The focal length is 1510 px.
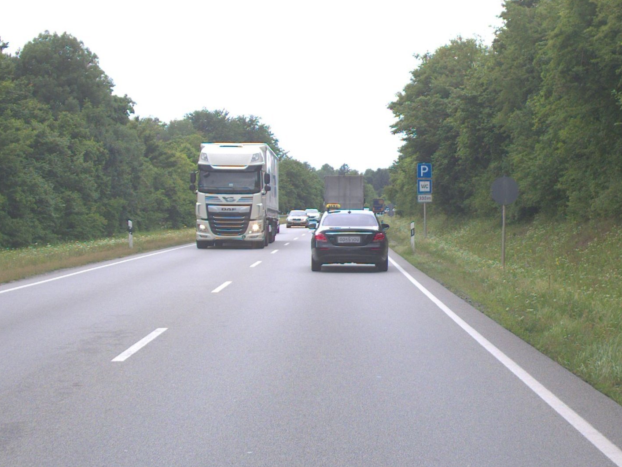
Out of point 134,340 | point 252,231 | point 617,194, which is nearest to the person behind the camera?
point 134,340

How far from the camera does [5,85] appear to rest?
70678 millimetres

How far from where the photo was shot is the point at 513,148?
6055cm

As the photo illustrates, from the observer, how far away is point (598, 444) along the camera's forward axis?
31.6 feet

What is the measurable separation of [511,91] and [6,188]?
2322 centimetres

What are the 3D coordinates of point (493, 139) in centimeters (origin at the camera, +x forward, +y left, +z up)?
(6261, -759, 389)

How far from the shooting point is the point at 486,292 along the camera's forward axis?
2649 cm

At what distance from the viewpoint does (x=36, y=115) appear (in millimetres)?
79913

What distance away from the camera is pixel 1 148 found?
241 ft

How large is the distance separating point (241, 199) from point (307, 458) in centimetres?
4857

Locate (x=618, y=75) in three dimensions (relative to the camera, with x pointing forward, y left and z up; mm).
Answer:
(36701, -7512, 3849)

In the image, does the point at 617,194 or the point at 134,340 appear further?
the point at 617,194

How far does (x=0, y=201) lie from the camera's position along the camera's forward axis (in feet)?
224

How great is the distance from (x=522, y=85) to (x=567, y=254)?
18617mm

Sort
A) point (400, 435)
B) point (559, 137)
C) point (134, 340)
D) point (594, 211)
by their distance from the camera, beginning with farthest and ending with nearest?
point (559, 137) → point (594, 211) → point (134, 340) → point (400, 435)

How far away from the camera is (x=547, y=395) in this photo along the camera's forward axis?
40.1 feet

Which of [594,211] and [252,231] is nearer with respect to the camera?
[594,211]

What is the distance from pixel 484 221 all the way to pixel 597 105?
3234cm

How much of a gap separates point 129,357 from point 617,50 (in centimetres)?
2344

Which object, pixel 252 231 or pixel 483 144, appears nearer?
pixel 252 231

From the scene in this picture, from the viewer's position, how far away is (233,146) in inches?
2344

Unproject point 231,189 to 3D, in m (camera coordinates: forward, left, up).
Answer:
(57.71, 3.05, 1.66)

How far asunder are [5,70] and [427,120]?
857 inches
